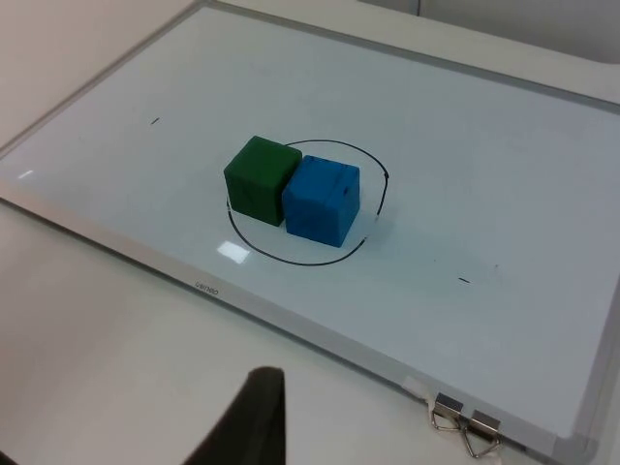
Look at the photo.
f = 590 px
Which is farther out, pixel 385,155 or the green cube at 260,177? pixel 385,155
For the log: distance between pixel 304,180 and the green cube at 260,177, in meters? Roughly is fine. approx. 0.04 m
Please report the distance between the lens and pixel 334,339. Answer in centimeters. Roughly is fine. approx. 44 cm
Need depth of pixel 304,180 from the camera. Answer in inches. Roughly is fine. approx. 19 in
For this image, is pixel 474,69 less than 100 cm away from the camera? yes
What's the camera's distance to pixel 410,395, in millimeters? approx. 416 mm
